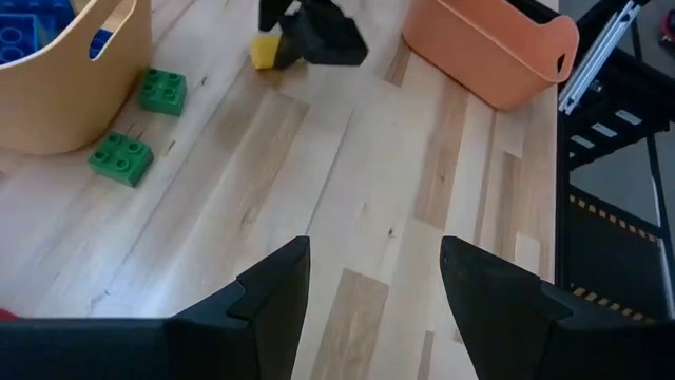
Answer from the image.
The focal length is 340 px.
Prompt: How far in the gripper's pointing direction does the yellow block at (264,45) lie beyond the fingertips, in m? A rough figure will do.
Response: 0.28 m

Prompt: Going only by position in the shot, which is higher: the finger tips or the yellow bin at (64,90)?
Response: The yellow bin at (64,90)

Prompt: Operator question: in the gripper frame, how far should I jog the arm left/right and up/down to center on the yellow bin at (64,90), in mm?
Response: Left 184 mm; up 44 mm

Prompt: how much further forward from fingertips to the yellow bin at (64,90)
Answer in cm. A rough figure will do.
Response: 12 cm

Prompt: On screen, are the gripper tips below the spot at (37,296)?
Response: No

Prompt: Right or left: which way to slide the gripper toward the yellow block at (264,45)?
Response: Left

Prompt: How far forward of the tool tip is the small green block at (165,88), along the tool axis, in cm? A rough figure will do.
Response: 21 cm

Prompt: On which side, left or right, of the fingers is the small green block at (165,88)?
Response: Left

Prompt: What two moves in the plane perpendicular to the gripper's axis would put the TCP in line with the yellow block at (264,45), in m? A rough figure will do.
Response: Left 0.09 m; up 0.08 m

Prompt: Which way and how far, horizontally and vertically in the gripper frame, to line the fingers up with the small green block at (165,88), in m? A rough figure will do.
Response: Left 0.16 m; up 0.04 m

